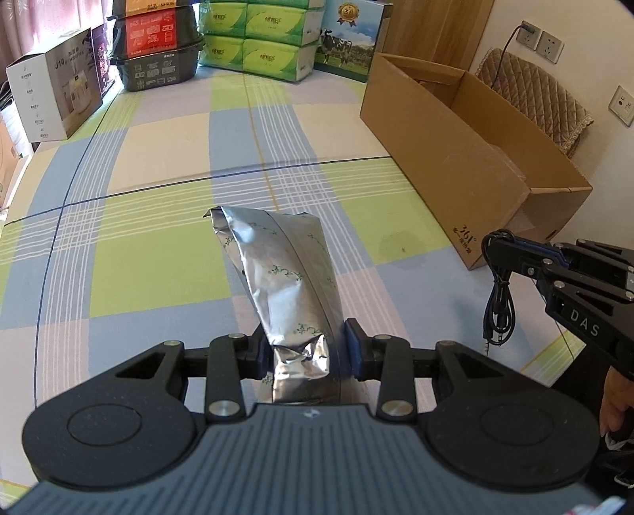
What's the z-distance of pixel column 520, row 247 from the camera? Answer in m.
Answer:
Close to 0.168 m.
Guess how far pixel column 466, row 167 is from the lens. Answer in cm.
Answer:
The depth is 28.3 cm.
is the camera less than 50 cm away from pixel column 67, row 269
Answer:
Yes
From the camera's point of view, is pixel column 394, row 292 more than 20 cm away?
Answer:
Yes
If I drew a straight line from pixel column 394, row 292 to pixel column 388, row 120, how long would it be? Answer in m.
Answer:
Straight line: 0.272 m.
